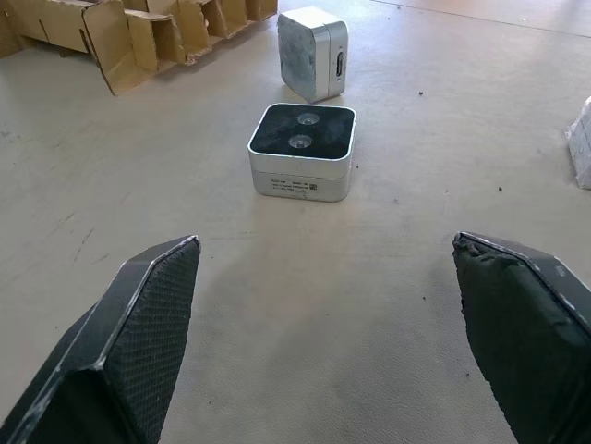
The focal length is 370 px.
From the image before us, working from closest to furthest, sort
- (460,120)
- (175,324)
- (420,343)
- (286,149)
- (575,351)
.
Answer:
(575,351) → (175,324) → (420,343) → (286,149) → (460,120)

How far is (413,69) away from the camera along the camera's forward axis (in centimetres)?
22.7

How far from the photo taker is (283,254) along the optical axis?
5.27 inches

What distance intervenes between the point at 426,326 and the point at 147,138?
160 mm

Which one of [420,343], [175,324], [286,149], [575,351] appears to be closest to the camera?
[575,351]

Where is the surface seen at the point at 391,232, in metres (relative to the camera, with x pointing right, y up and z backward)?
(0.038, -0.004, -0.138)

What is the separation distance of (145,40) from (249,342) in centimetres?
20.2

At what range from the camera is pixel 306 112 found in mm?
163

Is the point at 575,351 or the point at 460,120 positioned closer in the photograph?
the point at 575,351

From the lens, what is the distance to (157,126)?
19.6 centimetres

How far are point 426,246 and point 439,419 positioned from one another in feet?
0.190

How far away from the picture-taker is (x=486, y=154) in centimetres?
16.6

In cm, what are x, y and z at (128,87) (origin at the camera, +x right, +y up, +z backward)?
(-10.4, 8.6, -23.3)

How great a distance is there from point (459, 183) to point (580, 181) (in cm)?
4.8

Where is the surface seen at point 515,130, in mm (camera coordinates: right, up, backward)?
(112, 45, -179)

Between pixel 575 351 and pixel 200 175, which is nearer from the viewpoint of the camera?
pixel 575 351

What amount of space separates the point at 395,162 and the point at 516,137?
0.064m

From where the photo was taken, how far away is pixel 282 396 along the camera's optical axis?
0.101 meters

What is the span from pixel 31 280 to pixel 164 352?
8.8cm

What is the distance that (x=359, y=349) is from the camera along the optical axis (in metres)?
0.108

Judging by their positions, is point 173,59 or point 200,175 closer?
point 200,175

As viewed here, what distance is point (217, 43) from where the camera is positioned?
0.901 ft

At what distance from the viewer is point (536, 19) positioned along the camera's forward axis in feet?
0.903
